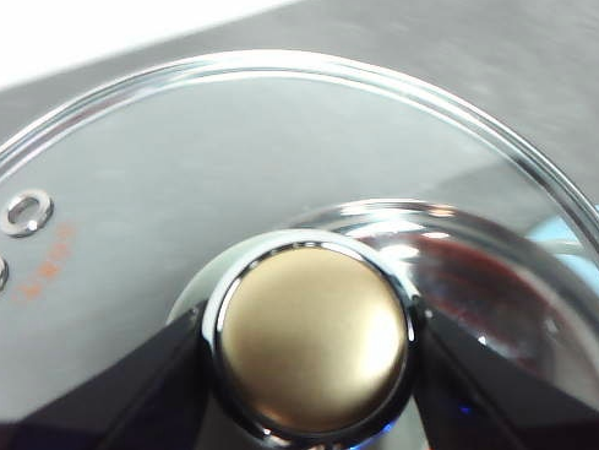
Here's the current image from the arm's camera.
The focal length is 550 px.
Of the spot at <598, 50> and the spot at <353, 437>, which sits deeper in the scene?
the spot at <598, 50>
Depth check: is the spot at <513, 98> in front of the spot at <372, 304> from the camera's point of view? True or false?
false
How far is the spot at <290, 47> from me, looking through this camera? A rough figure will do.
710 millimetres
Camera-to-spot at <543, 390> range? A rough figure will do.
88 millimetres
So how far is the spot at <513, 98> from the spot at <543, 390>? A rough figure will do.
594 millimetres
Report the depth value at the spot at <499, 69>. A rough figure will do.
653 millimetres
